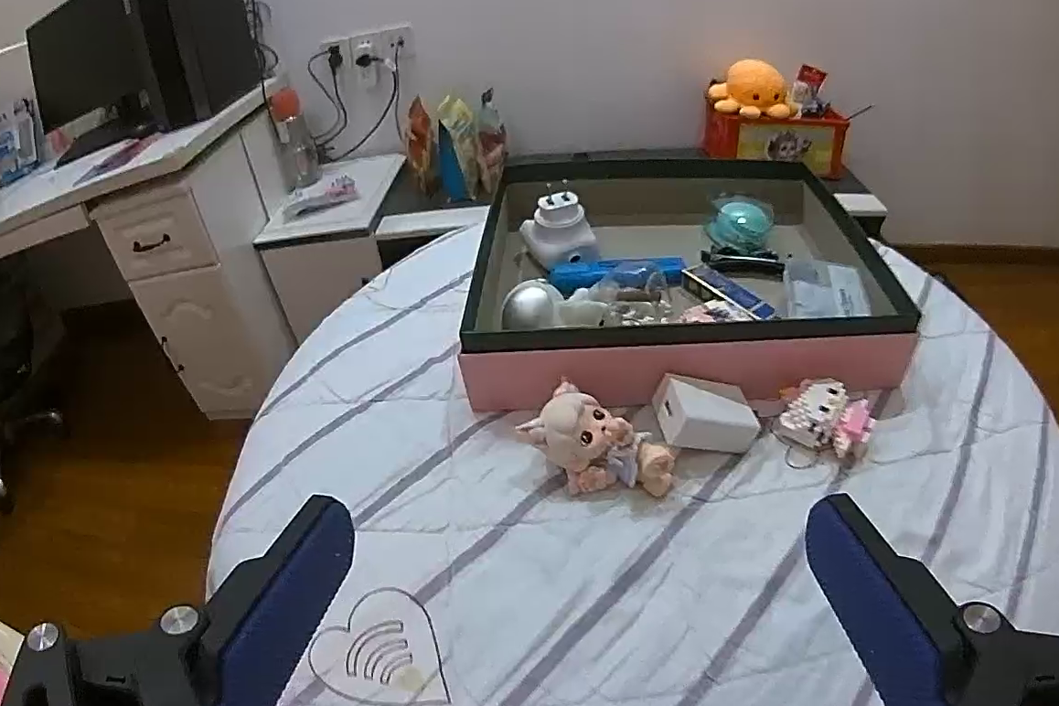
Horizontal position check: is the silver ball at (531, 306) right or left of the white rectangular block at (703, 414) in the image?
left
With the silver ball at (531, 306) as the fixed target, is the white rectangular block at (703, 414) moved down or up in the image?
up
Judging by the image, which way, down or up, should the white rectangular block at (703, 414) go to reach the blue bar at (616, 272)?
up
